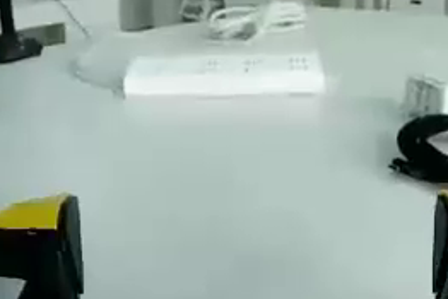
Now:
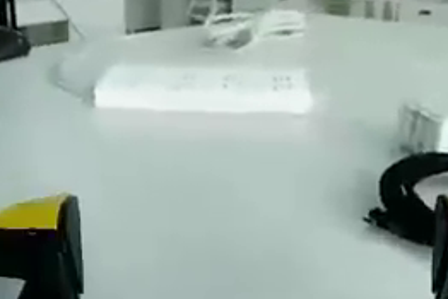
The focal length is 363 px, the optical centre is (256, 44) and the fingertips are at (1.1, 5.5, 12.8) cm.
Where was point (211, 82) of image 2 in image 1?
[233, 66]
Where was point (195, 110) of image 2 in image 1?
[220, 92]
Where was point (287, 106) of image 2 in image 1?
[303, 85]
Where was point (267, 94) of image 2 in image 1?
[285, 75]
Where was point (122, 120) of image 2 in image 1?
[150, 107]
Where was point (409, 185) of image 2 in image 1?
[423, 138]
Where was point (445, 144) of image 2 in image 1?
out of view
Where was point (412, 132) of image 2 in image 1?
[418, 100]
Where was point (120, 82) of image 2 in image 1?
[145, 71]
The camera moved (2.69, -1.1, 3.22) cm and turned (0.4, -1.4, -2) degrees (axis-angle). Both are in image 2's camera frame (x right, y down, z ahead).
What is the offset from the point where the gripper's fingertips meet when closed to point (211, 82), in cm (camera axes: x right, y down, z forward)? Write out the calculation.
Same point in image 1: (233, 66)
Lens distortion: small
Corrected for the turn = (233, 66) rotated by (-0.4, 1.4, 2) degrees = (241, 68)
Parallax in x = 241 − 211 = 30 px
Pixels from centre = 241 − 256 = -15 px
Depth = (focal length × move right − pixels from centre × move ahead) ÷ parallax = (363 × 2.69 − (-15) × 3.22) ÷ 30 = (976.47 − (-48.3)) ÷ 30 = 1024.77 ÷ 30 = 34.2 cm
Right of the camera = (x − centre x) × depth ÷ focal length = (211 − 256) × 34.2 ÷ 363 = -4.2 cm
Down from the camera = (y − centre y) × depth ÷ focal length = (82 − 44) × 34.2 ÷ 363 = 3.6 cm
Offset = (right, down, depth) − fingertips = (-4.2, 3.6, 34.2) − (1.1, 5.5, 12.8) = (-5.3, -1.9, 21.4) cm
Would the fingertips close on that exact spot? no
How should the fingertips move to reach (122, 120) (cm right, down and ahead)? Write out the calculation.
Same point in image 1: (150, 107)
Lens distortion: too large to triangulate
Depth ≈ 30.9 cm
Right of the camera ≈ -12.2 cm
Down from the camera ≈ 6.9 cm
Offset = (right, down, depth) − fingertips = (-12.2, 6.9, 30.9) − (1.1, 5.5, 12.8) = (-13.3, 1.4, 18.1) cm
Would the fingertips close on that exact spot? no
